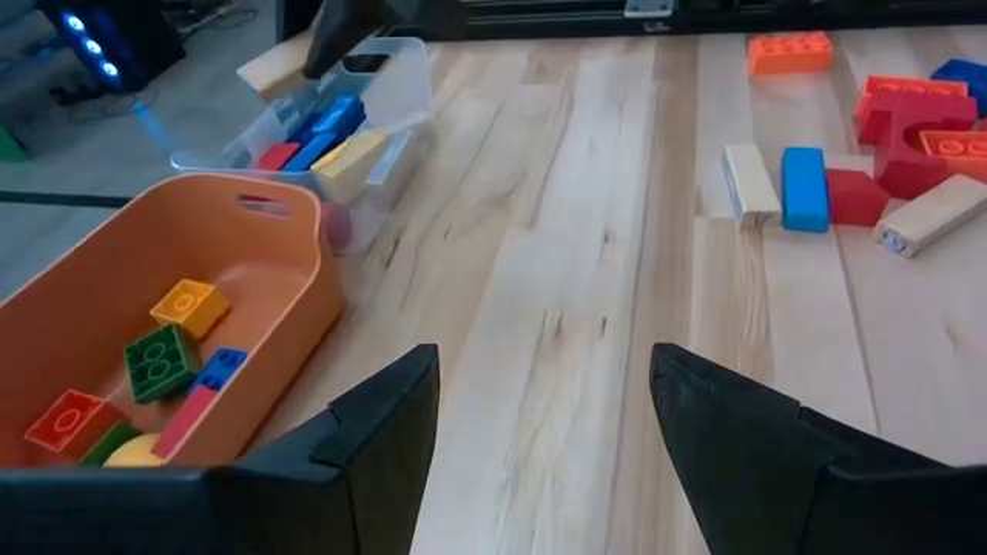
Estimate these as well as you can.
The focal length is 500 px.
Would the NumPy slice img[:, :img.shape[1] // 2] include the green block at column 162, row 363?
yes
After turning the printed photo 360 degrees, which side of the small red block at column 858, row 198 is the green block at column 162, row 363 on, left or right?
left
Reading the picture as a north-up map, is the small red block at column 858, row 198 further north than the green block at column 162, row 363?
yes
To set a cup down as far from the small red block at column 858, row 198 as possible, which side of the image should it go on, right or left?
left
